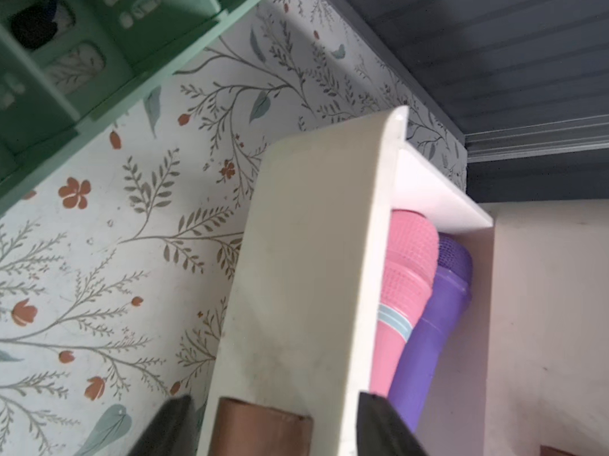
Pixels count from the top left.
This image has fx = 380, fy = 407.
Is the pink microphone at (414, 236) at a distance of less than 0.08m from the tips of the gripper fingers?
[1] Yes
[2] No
[2]
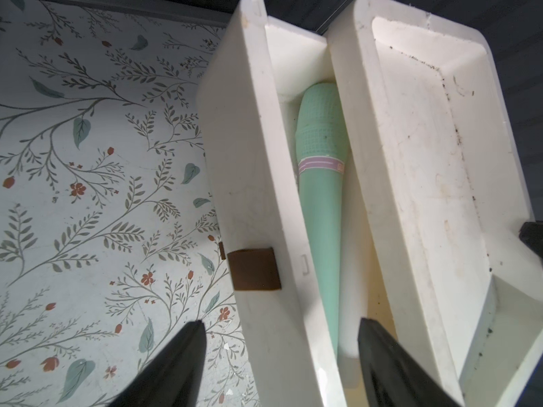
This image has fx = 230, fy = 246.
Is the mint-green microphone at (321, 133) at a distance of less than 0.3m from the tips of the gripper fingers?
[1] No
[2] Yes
[2]
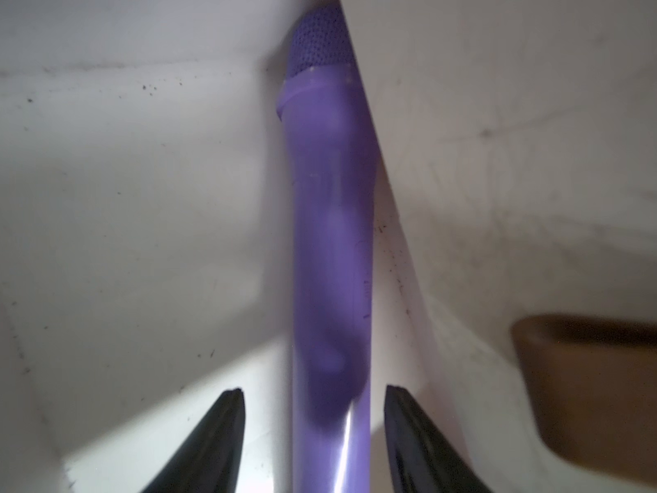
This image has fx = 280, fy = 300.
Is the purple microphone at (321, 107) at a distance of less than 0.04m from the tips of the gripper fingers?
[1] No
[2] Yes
[1]
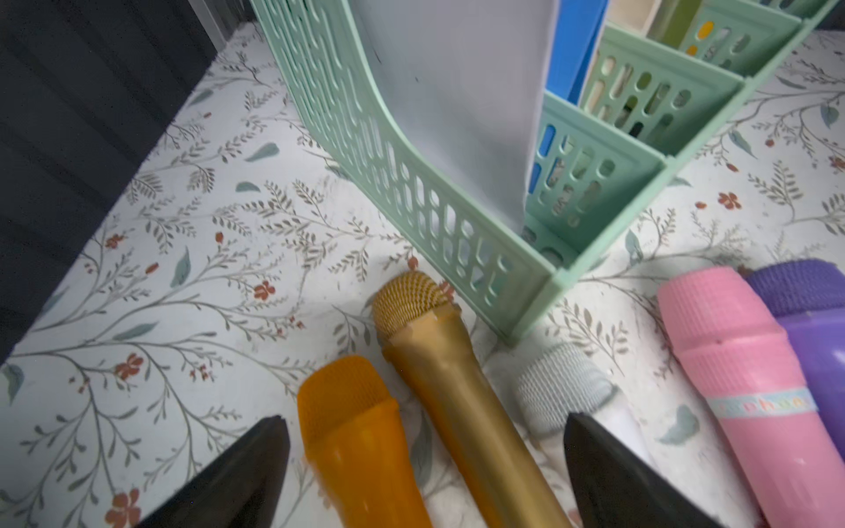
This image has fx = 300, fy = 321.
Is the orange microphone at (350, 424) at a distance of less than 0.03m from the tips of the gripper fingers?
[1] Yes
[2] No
[2]
